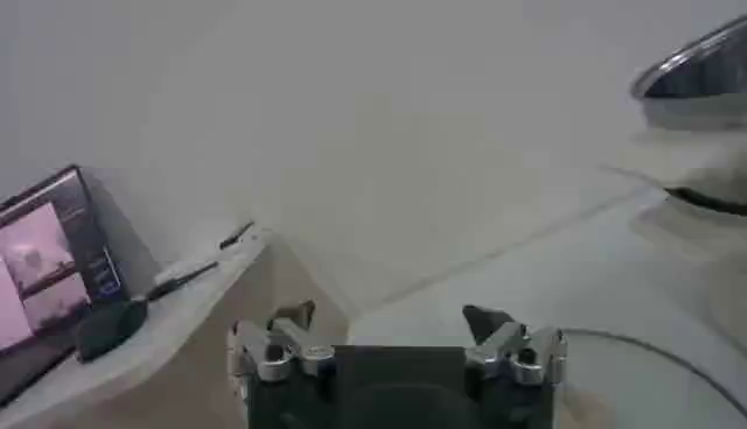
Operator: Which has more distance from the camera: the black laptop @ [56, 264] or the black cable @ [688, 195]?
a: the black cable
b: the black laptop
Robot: b
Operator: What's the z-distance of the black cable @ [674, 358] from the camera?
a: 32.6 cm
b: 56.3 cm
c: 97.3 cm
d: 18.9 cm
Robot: a
